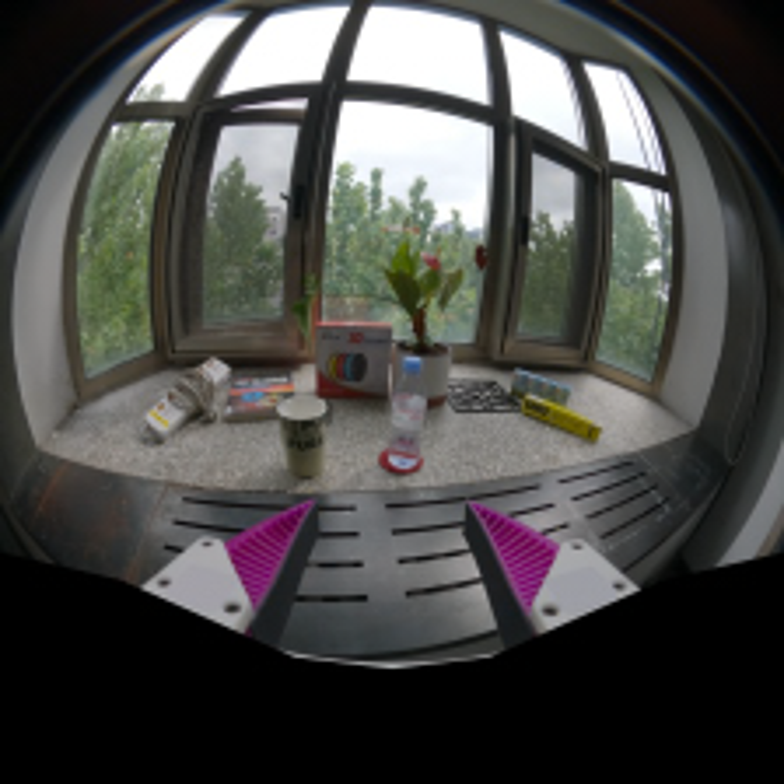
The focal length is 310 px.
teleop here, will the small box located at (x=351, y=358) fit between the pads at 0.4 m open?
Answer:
Yes
